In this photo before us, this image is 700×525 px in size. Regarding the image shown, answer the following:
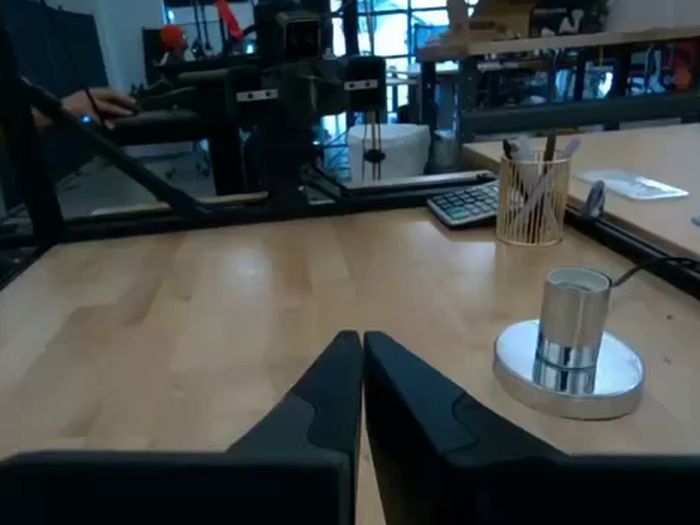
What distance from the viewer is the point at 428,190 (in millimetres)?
781

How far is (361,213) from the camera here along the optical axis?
2.429 ft

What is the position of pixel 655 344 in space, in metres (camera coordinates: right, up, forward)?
(0.241, -0.065, 0.400)

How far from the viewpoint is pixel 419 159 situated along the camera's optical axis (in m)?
2.583

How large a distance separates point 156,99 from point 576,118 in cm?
192.0

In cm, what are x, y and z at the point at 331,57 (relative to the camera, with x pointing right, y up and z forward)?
(-2.3, 24.1, 57.1)

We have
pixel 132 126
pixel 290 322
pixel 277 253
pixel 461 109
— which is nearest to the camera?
pixel 290 322

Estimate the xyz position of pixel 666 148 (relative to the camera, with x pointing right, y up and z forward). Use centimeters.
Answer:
(61.7, 22.2, 99.3)

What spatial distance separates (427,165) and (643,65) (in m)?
1.218

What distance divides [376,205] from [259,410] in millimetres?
462

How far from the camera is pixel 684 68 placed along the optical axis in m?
2.497

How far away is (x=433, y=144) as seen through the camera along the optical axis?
264.2 centimetres

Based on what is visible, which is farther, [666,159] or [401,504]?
[666,159]

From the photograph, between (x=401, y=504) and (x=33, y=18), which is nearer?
(x=401, y=504)

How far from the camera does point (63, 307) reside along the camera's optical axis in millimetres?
508

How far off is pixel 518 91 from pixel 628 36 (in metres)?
0.531

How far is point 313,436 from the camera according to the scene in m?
0.061

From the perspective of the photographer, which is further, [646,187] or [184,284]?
[646,187]

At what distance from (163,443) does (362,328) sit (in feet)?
0.638

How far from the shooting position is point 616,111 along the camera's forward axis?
2.345 m

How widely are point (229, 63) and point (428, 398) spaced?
3.715 feet

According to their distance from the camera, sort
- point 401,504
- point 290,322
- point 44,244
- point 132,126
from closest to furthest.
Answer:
1. point 401,504
2. point 290,322
3. point 44,244
4. point 132,126

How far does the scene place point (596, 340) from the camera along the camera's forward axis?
1.116 ft
